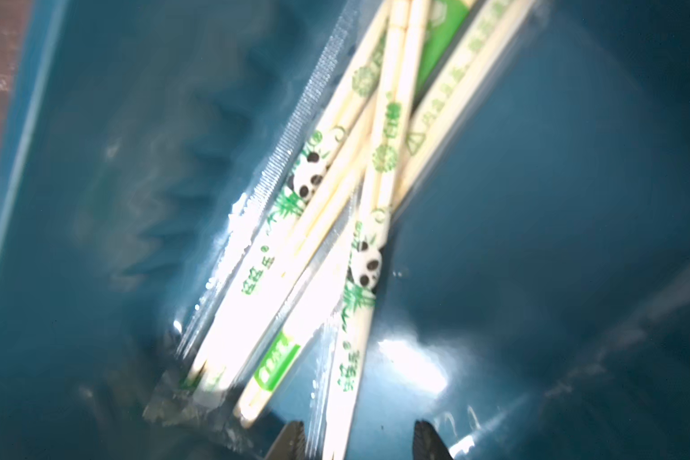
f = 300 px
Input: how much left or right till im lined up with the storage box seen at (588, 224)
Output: right by 2.8 in
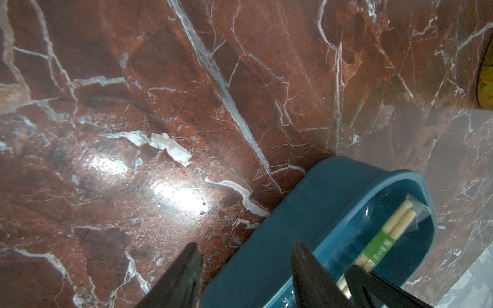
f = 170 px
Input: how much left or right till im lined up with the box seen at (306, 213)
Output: right by 2.0 in
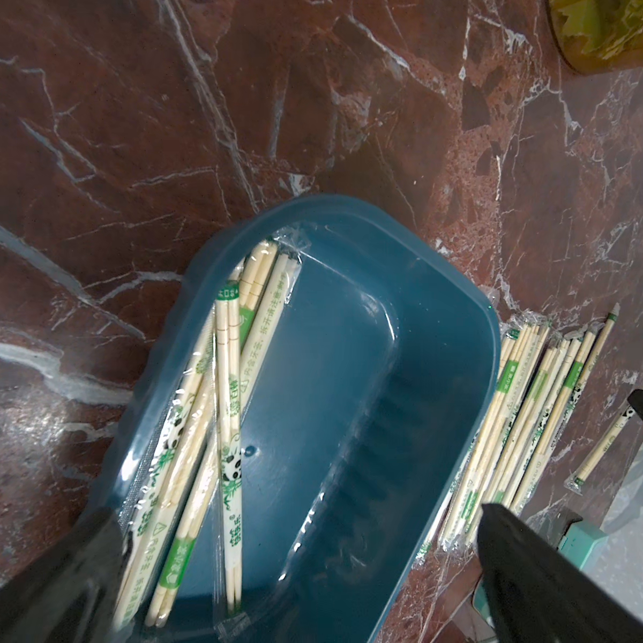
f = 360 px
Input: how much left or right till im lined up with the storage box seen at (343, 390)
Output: right by 1.1 in
